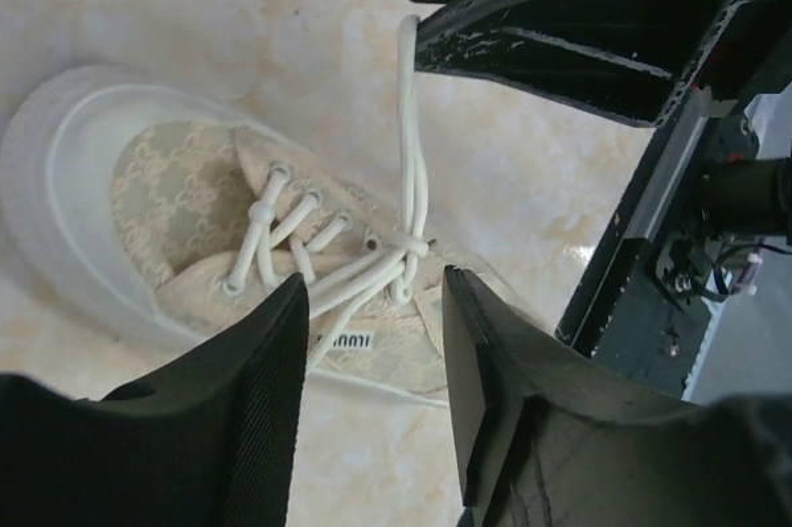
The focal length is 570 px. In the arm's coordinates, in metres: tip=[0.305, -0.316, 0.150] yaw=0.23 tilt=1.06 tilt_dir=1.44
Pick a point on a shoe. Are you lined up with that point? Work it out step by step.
Shoe: pixel (172, 209)
Spot straight below the gripper: (227, 272)
Error right in the image ≈ -0.033 m
Error up in the image ≈ 0.024 m
Image right, in the arm's axes = (cos(yaw), sin(yaw)) = (cos(0.23), sin(0.23)) = (0.974, 0.228)
Image up, in the arm's axes = (-sin(yaw), cos(yaw)) = (-0.228, 0.974)
Move = error right × image right + error up × image up = -0.033 × (0.974, 0.228) + 0.024 × (-0.228, 0.974) = (-0.038, 0.016) m
Target = tip + move = (0.305, -0.316) + (-0.038, 0.016) = (0.267, -0.300) m
Distance to move = √((-0.038)² + 0.016²) = 0.041 m
Lined up (within 0.02 m)? 0.041 ≥ 0.02, so no
